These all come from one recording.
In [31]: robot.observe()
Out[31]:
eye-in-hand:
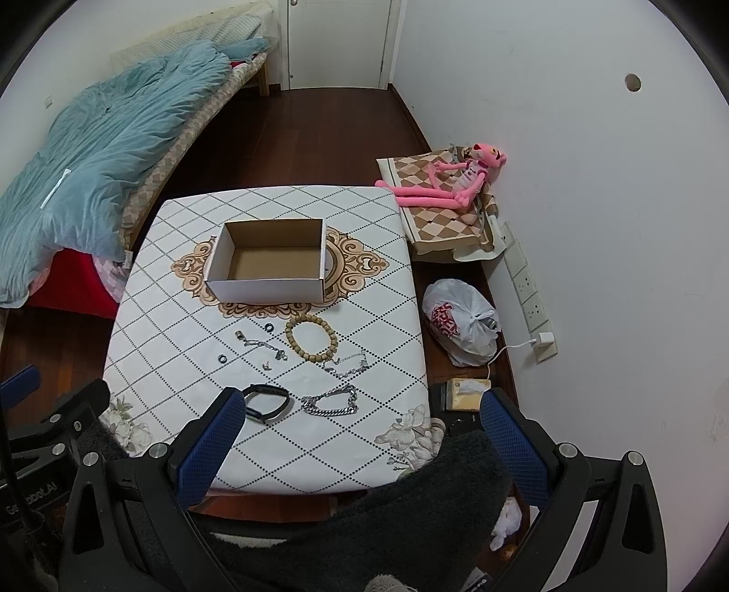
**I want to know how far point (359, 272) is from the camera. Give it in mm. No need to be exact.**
~480 mm.

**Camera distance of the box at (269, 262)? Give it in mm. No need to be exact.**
~473 mm.

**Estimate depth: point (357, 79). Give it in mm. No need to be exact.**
~1843 mm.

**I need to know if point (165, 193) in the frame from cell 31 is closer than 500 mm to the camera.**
No.

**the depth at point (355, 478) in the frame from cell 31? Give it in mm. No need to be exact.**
~333 mm.

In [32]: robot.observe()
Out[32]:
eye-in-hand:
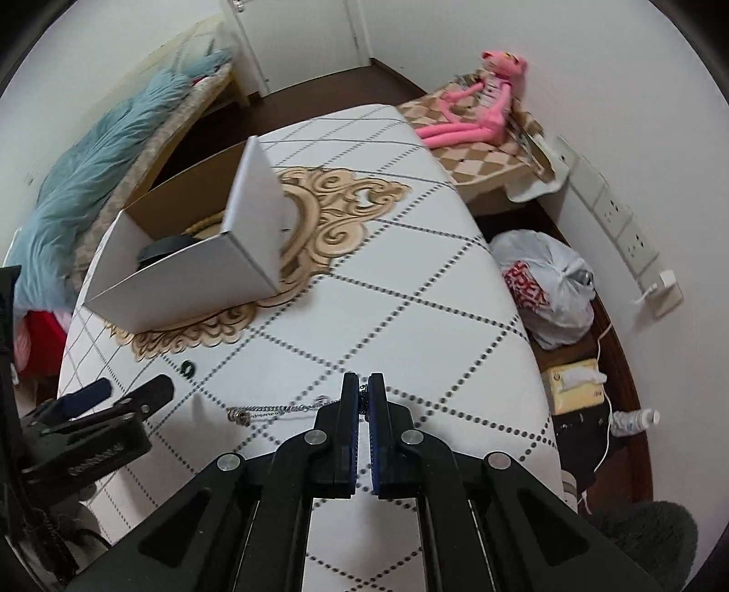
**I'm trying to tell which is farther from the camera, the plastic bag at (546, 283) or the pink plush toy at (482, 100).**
The pink plush toy.

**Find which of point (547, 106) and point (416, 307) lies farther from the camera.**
Point (547, 106).

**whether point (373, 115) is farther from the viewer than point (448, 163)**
No.

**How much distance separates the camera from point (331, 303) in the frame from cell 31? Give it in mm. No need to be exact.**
~449 mm.

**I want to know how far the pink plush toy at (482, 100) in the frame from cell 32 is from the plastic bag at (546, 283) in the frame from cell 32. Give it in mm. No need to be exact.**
~496 mm.

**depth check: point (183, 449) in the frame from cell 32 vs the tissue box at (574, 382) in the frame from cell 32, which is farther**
The tissue box at (574, 382) in the frame from cell 32.

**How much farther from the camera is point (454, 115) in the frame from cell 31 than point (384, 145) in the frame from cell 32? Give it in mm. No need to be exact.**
743 mm.

